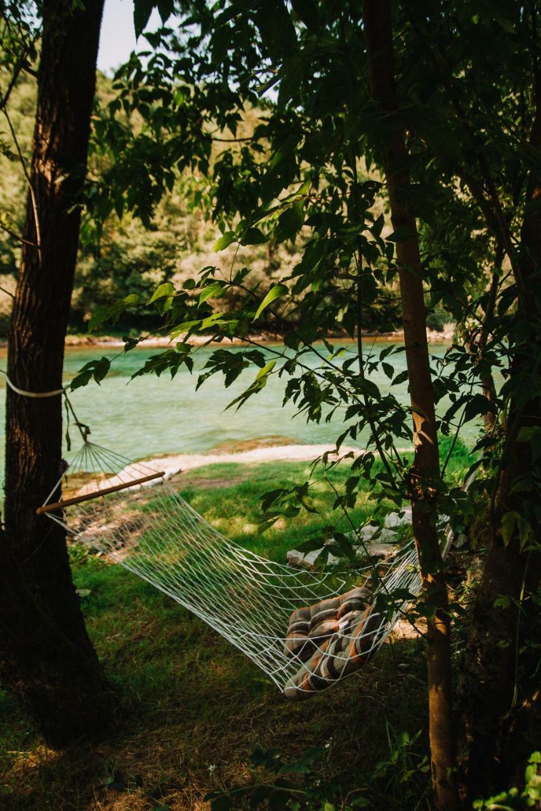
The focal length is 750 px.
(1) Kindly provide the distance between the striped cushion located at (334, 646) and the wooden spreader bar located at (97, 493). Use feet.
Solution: 4.1
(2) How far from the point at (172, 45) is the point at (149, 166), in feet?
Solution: 2.0
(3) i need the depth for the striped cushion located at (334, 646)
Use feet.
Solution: 10.1
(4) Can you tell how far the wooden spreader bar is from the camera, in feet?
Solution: 11.1
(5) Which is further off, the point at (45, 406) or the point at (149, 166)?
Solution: point at (149, 166)
